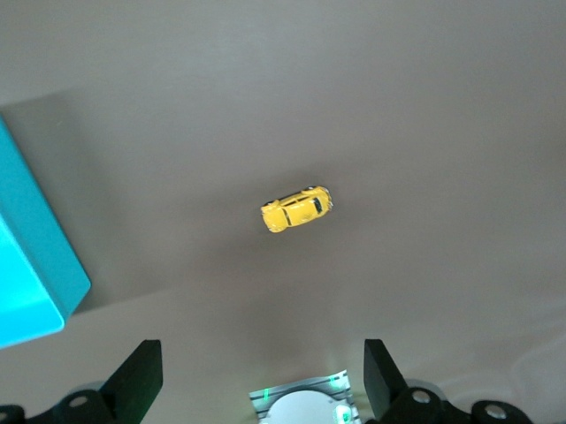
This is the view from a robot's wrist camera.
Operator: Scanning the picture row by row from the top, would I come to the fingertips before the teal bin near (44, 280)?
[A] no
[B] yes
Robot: A
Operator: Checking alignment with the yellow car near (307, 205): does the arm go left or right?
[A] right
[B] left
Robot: A
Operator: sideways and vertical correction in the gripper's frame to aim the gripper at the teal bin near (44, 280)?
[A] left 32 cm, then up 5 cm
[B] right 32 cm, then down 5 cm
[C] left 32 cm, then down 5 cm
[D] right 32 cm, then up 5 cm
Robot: C
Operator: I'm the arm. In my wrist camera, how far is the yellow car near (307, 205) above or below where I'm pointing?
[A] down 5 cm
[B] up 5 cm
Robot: B
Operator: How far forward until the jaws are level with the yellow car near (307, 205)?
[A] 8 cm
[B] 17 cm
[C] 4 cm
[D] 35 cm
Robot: D
